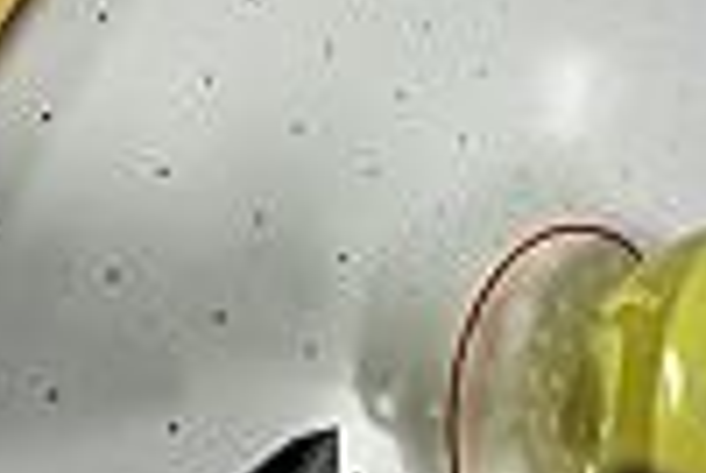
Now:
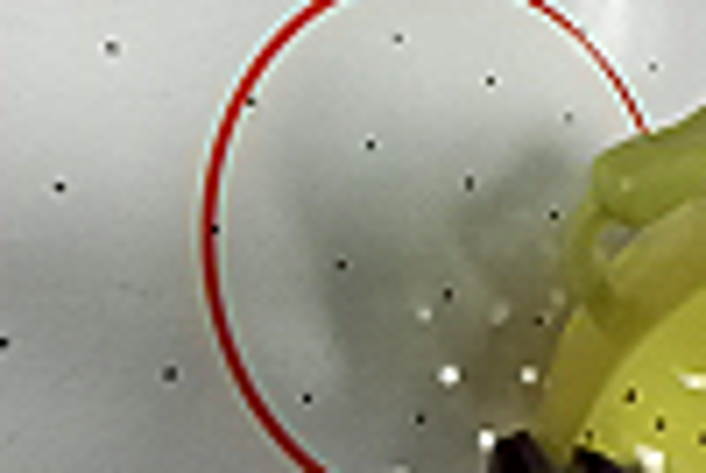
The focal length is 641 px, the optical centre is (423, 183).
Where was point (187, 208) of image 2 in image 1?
[446, 389]
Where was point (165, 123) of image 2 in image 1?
[440, 334]
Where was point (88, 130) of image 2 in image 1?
[404, 340]
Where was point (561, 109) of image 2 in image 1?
hidden
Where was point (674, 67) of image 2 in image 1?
hidden
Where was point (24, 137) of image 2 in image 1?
[376, 346]
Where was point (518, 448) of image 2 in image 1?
on the gripper
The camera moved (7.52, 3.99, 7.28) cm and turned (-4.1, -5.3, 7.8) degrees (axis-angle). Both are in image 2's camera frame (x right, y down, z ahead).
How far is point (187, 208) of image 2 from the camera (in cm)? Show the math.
Same point in image 1: (446, 389)
Lens distortion: small
Corrected for the turn = (446, 389) rotated by (4.1, 5.3, -7.8) degrees = (529, 332)
Disparity in x = 529 − 187 = 342 px
Pixels from centre = 529 − 423 = 106 px
Depth = (focal length × move right − pixels from centre × move ahead) ÷ disparity = (641 × 7.52 − 106 × 7.28) ÷ 342 = (4820.32 − 771.68) ÷ 342 = 4048.64 ÷ 342 = 11.8 cm
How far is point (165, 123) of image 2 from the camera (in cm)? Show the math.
Same point in image 1: (440, 334)
Lens distortion: small
Corrected for the turn = (440, 334) rotated by (4.1, 5.3, -7.8) degrees = (516, 280)
Disparity in x = 516 − 165 = 351 px
Pixels from centre = 516 − 423 = 93 px
Depth = (focal length × move right − pixels from centre × move ahead) ÷ disparity = (641 × 7.52 − 93 × 7.28) ÷ 351 = (4820.32 − 677.04) ÷ 351 = 4143.28 ÷ 351 = 11.8 cm
